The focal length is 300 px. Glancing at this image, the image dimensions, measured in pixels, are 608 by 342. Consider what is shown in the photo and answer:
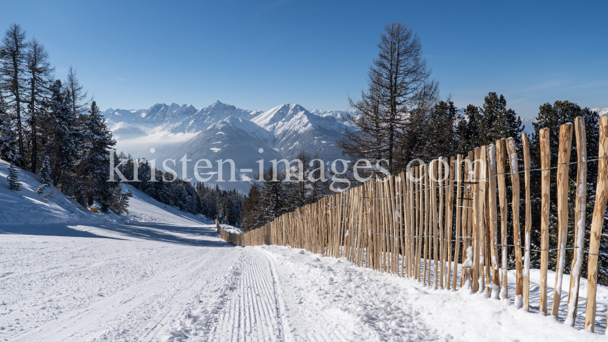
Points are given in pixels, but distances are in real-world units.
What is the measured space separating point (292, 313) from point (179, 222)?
42634 mm

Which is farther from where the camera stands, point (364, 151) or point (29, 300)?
point (364, 151)

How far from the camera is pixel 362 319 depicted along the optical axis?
10.2 feet

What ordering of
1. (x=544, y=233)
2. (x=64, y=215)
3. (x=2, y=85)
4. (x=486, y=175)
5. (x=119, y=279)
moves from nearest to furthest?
(x=544, y=233) < (x=486, y=175) < (x=119, y=279) < (x=64, y=215) < (x=2, y=85)

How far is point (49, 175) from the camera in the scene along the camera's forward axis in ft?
72.1

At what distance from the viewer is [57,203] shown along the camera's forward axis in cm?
1877

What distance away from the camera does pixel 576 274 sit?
2429mm

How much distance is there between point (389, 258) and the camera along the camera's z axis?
505cm

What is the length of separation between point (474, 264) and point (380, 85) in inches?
415

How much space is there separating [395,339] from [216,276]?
353cm

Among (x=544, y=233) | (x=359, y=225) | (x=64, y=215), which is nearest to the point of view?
(x=544, y=233)

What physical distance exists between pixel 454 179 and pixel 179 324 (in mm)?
3561

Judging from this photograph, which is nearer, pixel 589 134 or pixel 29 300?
pixel 29 300

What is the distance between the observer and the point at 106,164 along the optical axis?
3033 centimetres

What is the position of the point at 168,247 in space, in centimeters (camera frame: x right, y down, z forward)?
(-541, 305, 1193)

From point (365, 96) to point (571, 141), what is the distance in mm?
11126

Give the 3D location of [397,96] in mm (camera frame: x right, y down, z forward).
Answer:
(3918, -3110, 12762)

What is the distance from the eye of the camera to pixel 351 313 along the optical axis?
3.27m

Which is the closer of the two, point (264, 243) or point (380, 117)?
point (380, 117)

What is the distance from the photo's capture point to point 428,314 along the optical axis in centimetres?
334

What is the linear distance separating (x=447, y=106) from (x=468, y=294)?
17.9m

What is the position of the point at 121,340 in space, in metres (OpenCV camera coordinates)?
(-1.53, 1.42, 2.48)

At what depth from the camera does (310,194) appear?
2733cm
